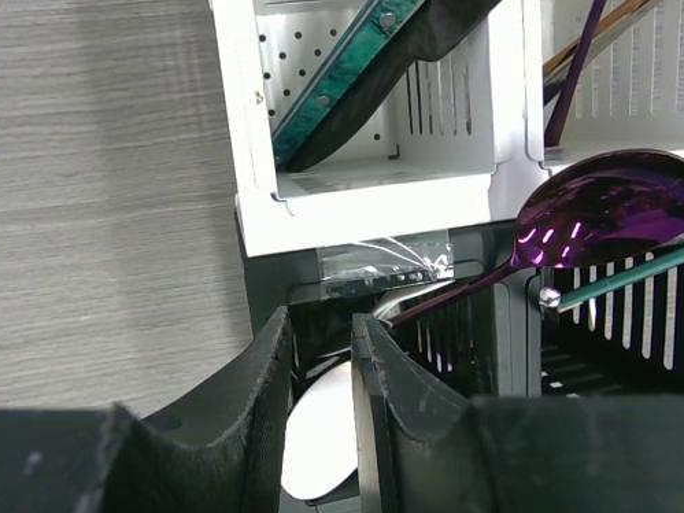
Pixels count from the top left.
side offset from the gripper to the purple spoon located at <610, 205> - 8.0 centimetres right.
axial distance tip to the purple spoon located at <610, 205> - 2.4 centimetres.
side shift to align with the black knife located at <413, 50> - 3.1 centimetres right.
fingertip advance needed to reach the black knife located at <413, 50> - 9.6 centimetres.
fingertips → the white soup spoon located at <322, 431> - 5.7 centimetres.
